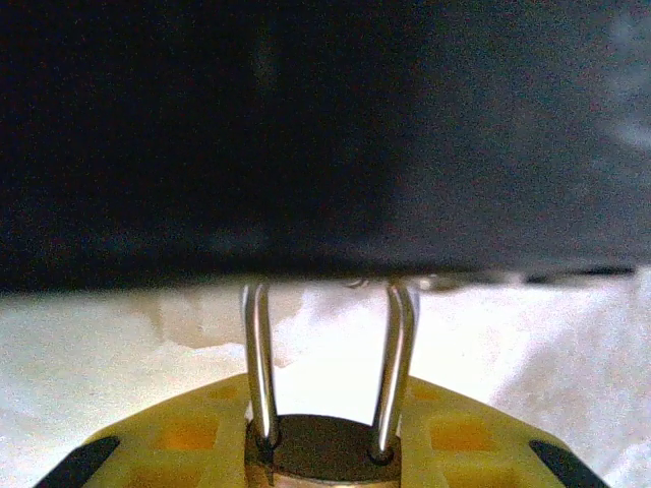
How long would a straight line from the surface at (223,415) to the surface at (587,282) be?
about 7.3 inches
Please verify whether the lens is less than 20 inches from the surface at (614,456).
yes
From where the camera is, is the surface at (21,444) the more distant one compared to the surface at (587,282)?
no
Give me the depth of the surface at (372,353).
about 5.1 inches
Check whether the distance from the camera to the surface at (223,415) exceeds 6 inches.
no
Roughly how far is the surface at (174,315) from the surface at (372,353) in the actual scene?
about 2.5 inches
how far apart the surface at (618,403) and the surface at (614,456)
about 1.5 inches
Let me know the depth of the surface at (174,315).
about 3.8 inches
